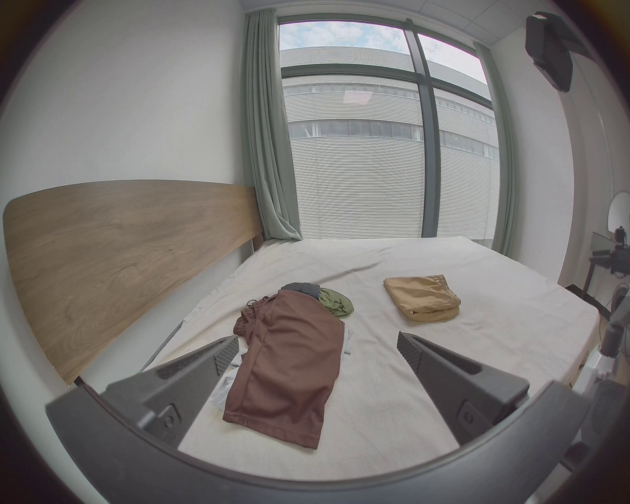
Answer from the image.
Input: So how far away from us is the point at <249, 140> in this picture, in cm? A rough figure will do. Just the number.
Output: 115
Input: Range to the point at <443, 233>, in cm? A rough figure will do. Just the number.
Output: 148
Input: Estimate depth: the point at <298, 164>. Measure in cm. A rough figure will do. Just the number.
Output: 136
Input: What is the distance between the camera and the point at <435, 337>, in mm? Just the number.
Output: 392
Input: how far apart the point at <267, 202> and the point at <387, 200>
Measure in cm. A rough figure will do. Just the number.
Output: 106
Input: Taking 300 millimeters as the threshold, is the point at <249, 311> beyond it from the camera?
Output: Yes.
